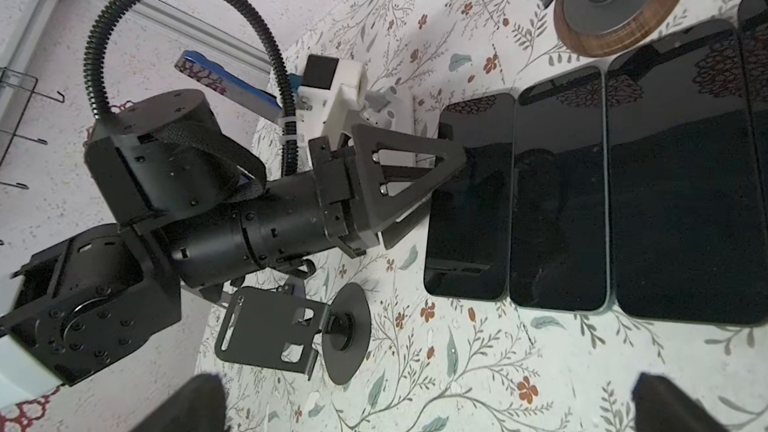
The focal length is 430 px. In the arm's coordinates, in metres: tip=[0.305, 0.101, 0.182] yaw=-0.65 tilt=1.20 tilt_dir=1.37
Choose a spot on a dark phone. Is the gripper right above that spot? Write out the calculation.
Dark phone: pixel (692, 265)
Going straight down, the gripper lands at: (708, 408)
Offset right in the picture ≈ 0.011 m (measured in the arm's xy plane; from this camera angle, the point appears left of the landing spot)
Offset up in the picture ≈ 0.058 m
Picture right, in the arm's axes = (cos(yaw), sin(yaw)) = (cos(-0.65), sin(-0.65)) = (0.796, -0.605)
Picture up, in the arm's axes = (-sin(yaw), cos(yaw)) = (0.605, 0.796)
Move = offset right · picture right + offset up · picture up = 0.011 · (0.796, -0.605) + 0.058 · (0.605, 0.796) = (0.044, 0.040) m
Goal = tip + move = (0.305, 0.101) + (0.044, 0.040) = (0.349, 0.141) m
Distance to move = √(0.044² + 0.040²) = 0.059 m
Lined up (within 0.02 m)? 0.059 ≥ 0.02, so no
